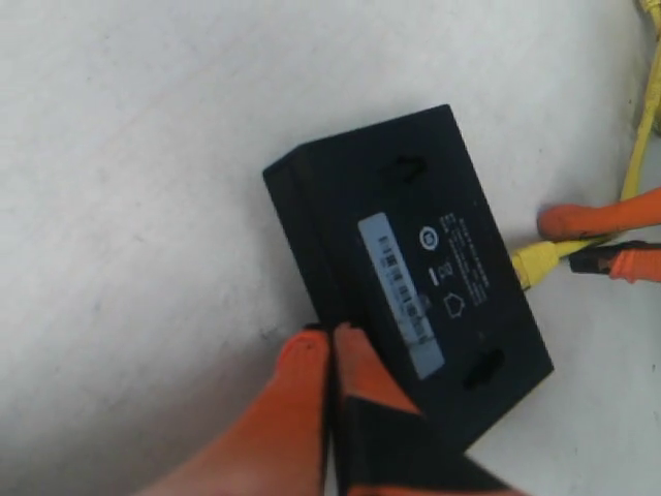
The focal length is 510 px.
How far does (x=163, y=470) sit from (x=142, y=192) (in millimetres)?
61

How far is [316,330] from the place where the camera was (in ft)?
0.36

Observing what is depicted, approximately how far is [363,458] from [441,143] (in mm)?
90

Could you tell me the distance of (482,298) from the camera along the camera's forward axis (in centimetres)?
13.3

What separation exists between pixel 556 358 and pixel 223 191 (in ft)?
0.43

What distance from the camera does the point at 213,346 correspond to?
0.12 m

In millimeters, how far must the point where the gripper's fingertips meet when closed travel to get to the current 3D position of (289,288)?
24

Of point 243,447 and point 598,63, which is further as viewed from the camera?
point 598,63

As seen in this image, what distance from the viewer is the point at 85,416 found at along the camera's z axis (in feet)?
0.34

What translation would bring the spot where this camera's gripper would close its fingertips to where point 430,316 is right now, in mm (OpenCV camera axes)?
(23, -10, 2)

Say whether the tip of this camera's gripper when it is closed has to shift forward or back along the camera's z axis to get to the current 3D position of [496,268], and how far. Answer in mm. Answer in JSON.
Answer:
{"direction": "forward", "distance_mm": 19}

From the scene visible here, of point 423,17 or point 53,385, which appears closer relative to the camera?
point 53,385

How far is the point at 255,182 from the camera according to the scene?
13.7 centimetres

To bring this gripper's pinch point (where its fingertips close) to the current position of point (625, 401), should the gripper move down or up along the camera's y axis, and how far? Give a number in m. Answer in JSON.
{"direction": "down", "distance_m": 0.037}

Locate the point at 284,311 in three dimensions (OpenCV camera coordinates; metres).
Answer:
(-0.012, 0.023, 0.133)

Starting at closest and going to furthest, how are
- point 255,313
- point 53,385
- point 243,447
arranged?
point 243,447
point 53,385
point 255,313

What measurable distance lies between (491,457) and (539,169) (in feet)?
0.36

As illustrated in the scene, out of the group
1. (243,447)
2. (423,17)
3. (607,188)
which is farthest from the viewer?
(607,188)

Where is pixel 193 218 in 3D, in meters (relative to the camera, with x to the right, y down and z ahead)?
(-0.033, -0.002, 0.126)

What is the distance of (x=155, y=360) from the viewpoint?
0.11 m

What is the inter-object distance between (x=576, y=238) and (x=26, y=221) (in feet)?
0.58

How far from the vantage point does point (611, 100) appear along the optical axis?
245 mm

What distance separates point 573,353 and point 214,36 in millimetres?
164

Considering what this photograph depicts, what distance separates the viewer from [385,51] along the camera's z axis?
0.17 m

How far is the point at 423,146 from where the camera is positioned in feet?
0.43

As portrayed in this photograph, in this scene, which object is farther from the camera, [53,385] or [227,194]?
[227,194]

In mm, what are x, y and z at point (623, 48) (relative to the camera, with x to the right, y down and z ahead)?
(150, -90, 262)
